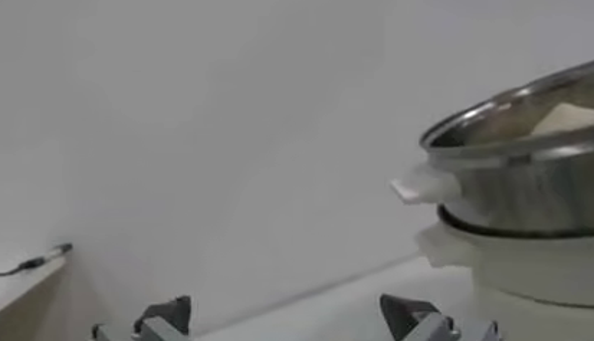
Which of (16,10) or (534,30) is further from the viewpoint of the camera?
(534,30)

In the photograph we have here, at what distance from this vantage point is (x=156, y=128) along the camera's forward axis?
2.357 ft

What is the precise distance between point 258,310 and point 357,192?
24.9 cm

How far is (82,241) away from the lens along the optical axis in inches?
28.63

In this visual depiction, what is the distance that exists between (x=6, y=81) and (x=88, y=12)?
0.540 ft

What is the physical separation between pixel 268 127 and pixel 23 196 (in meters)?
0.40

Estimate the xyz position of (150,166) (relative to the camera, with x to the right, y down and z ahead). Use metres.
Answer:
(-0.229, -0.007, 0.724)

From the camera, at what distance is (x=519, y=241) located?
1.117 feet

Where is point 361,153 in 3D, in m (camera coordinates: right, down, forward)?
(0.098, -0.026, 0.749)

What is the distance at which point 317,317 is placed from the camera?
0.68m

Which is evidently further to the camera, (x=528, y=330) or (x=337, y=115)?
(x=337, y=115)

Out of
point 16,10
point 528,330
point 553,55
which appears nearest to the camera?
point 528,330

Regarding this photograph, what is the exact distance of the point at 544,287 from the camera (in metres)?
0.34

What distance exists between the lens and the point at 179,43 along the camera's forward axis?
2.324ft

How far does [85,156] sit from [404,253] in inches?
20.72

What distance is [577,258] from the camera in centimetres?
32.0

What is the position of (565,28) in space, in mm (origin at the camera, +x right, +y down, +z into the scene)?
(388, -205, 732)

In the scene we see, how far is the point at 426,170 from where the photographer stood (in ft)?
1.37

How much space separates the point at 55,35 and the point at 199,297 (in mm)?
460

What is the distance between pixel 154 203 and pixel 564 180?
0.58 meters

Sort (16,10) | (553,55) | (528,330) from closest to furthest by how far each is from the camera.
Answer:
1. (528,330)
2. (16,10)
3. (553,55)

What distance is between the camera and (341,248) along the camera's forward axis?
0.76m
